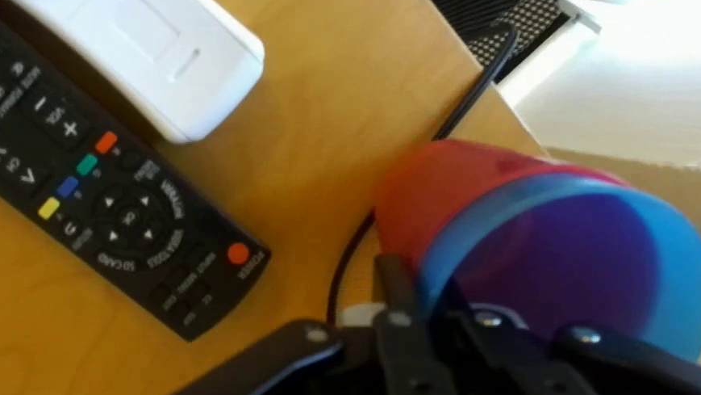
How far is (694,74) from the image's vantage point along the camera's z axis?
36.1cm

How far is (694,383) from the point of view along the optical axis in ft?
0.355

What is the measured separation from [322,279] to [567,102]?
0.299m

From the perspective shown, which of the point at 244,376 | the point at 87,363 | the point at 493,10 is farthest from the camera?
the point at 493,10

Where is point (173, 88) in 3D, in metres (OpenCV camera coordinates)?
(-0.062, -0.038, 0.205)

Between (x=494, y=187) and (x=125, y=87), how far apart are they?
128mm

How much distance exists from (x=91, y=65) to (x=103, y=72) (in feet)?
0.045

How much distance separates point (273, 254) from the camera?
0.250m

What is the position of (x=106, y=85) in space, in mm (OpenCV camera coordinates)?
(-90, -41, 214)

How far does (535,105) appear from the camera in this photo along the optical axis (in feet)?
1.709

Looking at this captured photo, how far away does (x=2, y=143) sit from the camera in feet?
0.648

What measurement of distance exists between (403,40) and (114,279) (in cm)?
14.7

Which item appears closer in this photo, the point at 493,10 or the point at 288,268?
the point at 288,268

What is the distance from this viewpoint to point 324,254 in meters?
0.254

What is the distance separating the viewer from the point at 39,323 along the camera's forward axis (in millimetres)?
237

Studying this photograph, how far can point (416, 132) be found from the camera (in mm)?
252

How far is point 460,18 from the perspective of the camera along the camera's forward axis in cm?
83.1

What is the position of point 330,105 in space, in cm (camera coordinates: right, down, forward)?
(-0.9, -3.7, 24.3)

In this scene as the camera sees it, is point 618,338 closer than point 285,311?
Yes

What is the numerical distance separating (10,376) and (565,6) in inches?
19.78

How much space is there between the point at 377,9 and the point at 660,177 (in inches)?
7.17

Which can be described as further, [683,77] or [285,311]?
[683,77]

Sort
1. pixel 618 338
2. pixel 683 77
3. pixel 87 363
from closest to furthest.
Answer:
pixel 618 338 → pixel 87 363 → pixel 683 77
